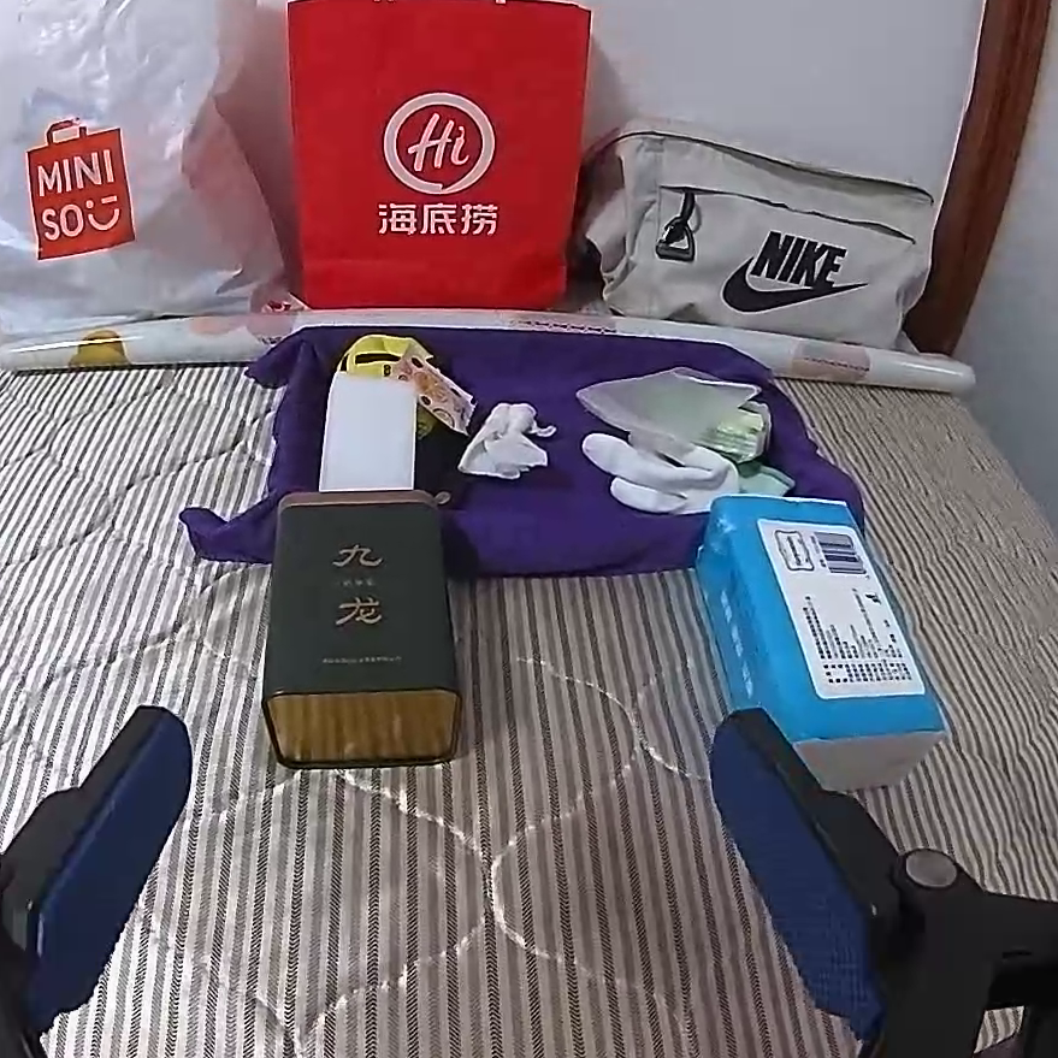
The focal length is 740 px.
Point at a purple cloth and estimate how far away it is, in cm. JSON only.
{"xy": [557, 524], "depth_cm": 39.7}
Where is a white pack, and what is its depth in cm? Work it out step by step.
Location: (362, 435)
Endpoints: (324, 430), (415, 434)
Apparent size = √((415 − 324)² + (434 − 430)²) = 91 px
Actual size ≈ 5.2 cm
Distance from the camera = focal length × actual size / apparent size = 740 × 5.2 / 91 = 42.3 cm
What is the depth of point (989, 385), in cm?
68.9
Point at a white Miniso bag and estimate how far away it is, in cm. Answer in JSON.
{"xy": [102, 164], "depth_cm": 45.0}
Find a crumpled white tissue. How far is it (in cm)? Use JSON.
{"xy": [504, 441], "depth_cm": 45.9}
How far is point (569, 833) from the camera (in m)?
0.304
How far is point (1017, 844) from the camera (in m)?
0.285
